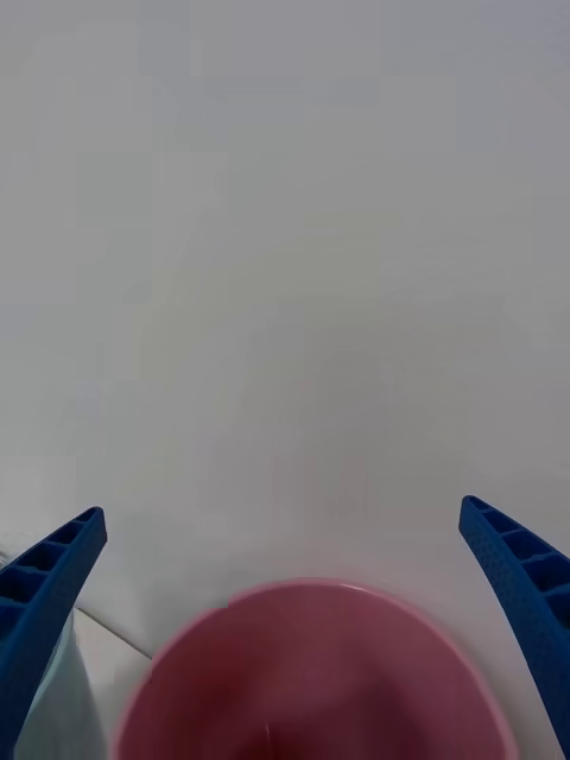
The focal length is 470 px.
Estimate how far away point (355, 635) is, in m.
0.261
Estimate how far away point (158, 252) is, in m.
0.263
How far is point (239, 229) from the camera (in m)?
0.230
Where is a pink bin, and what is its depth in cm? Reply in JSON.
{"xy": [296, 669], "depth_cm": 27.3}
